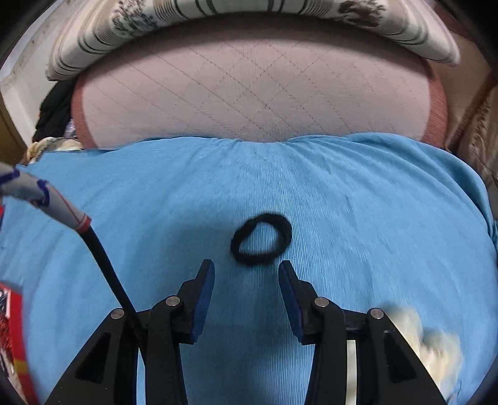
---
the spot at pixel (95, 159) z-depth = 25 cm.
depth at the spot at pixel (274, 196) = 18 cm.
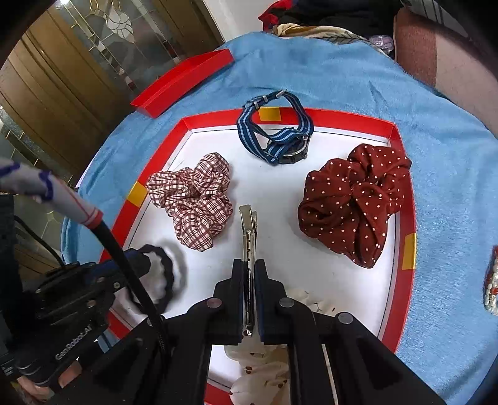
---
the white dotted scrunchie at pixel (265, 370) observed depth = 9 cm.
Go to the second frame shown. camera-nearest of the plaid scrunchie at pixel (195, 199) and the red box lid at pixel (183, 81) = The plaid scrunchie.
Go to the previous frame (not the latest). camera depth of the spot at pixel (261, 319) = 12 cm.
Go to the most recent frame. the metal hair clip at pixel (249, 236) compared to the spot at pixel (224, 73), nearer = The metal hair clip at pixel (249, 236).
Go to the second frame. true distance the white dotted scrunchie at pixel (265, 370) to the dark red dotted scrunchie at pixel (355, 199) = 12 cm.
